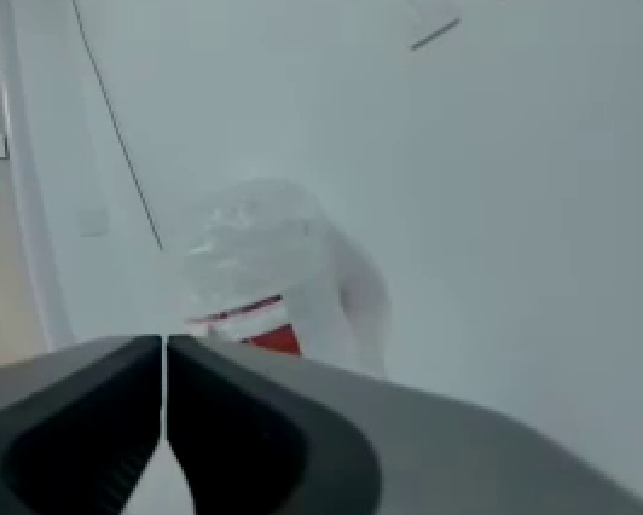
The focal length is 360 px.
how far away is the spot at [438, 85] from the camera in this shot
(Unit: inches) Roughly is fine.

22 inches

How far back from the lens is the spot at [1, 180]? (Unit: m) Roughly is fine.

0.74 metres

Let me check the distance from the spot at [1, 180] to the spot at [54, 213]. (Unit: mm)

197 millimetres

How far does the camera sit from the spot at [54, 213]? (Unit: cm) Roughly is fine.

83 centimetres

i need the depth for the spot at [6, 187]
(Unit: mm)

752 millimetres

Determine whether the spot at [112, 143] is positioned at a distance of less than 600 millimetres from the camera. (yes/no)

no

